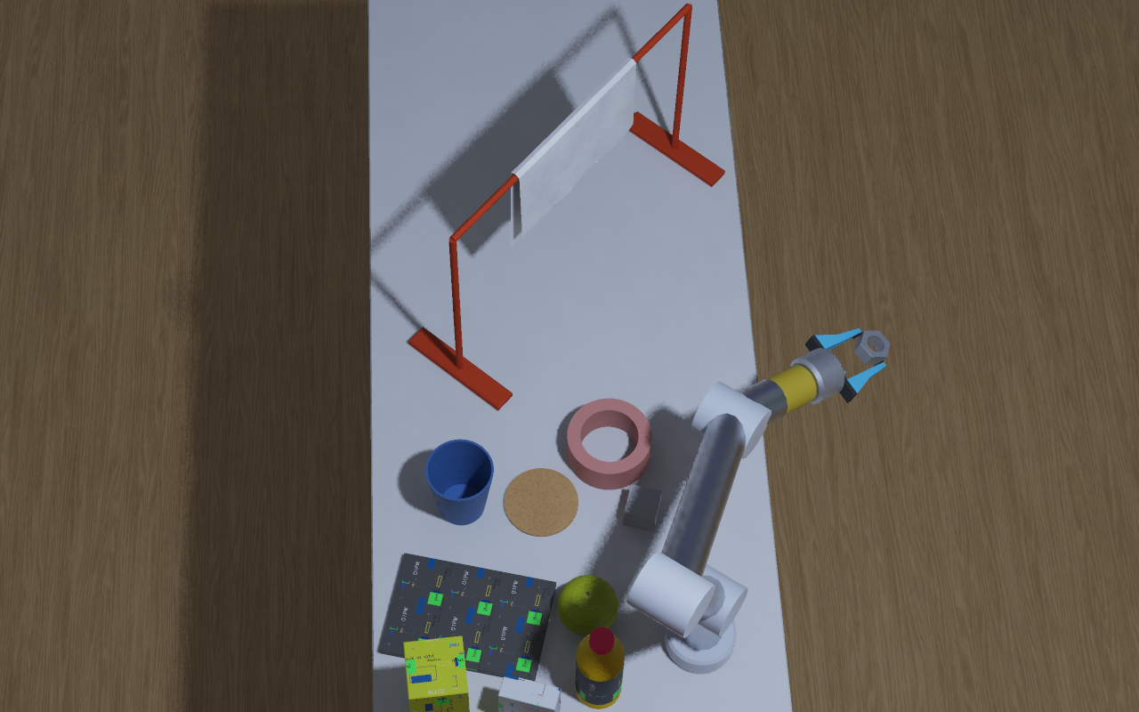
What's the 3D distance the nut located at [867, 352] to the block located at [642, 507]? About 1.1ft.
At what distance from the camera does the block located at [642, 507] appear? I'd estimate 9.2ft.
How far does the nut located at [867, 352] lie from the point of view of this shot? Roughly 9.1ft from the viewpoint.
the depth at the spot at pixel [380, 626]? It's roughly 9.1ft from the lens.
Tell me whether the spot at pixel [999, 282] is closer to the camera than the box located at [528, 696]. No.
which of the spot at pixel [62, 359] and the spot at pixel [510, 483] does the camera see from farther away It's the spot at pixel [62, 359].
